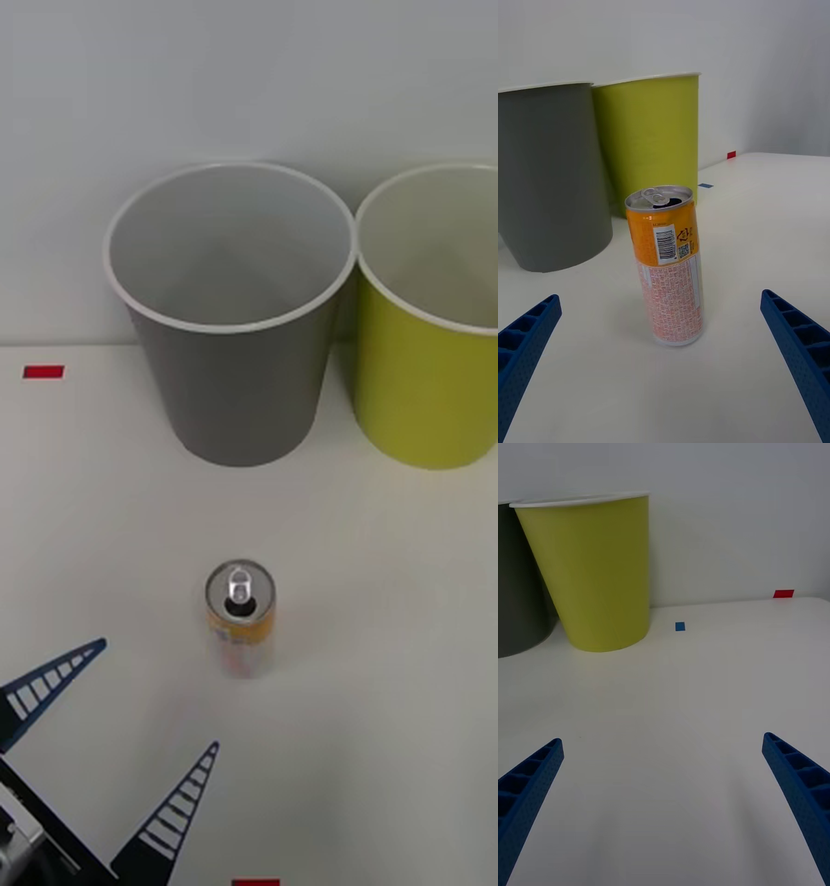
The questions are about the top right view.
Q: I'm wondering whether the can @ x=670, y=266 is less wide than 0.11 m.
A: yes
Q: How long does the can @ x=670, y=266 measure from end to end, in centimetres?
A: around 13.6 cm
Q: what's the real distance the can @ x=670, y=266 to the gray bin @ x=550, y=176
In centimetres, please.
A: around 21.0 cm
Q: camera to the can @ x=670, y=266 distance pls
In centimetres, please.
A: around 20.0 cm
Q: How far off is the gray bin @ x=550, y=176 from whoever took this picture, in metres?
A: around 0.328 m
